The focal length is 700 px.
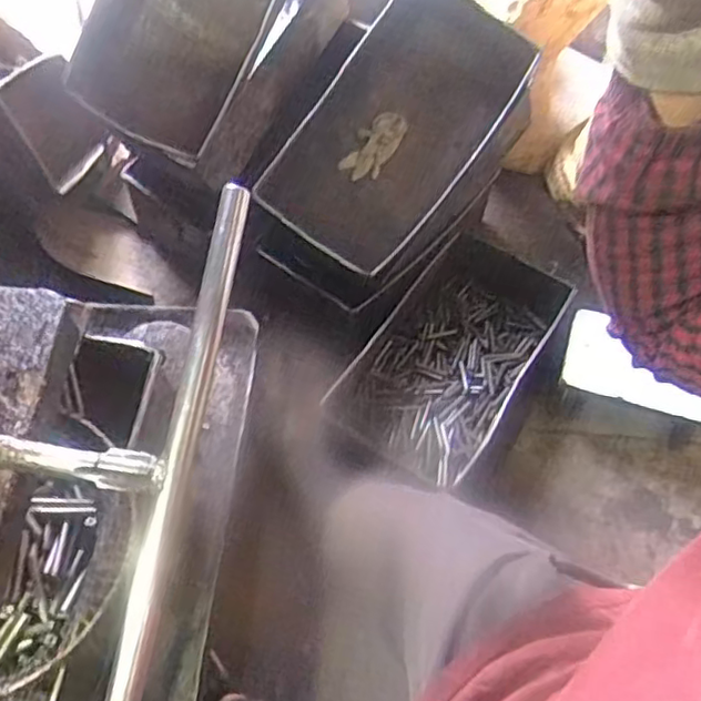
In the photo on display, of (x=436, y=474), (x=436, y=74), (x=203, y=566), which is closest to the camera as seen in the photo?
(x=203, y=566)

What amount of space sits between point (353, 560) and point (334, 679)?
0.739 feet

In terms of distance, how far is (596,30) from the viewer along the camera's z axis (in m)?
2.157

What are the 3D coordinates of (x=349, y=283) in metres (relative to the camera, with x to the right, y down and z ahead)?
(-0.001, -0.150, 1.571)

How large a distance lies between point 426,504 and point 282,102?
0.994 m

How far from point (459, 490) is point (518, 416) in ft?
0.755

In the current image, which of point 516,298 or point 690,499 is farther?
point 516,298

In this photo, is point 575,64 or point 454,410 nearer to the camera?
point 454,410

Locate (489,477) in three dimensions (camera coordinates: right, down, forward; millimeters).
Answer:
(297, 271, 1495)

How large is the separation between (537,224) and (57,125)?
1.343 metres

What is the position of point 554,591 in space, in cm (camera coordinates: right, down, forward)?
(17.4, 20.7, 60.0)

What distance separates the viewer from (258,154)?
1778mm

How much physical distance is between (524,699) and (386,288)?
3.689 ft

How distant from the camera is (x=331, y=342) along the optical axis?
5.239 feet

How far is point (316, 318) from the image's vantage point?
1.585m

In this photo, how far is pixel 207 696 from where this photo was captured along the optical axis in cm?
122.1

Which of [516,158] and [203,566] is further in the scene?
[516,158]

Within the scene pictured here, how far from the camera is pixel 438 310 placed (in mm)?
1712

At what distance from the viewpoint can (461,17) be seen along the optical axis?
1.524 meters

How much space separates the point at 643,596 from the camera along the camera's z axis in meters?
0.430

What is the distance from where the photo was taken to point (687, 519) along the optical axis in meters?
1.523

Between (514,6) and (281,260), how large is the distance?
2.708 feet

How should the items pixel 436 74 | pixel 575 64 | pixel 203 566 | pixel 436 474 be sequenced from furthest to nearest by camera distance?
1. pixel 575 64
2. pixel 436 74
3. pixel 436 474
4. pixel 203 566
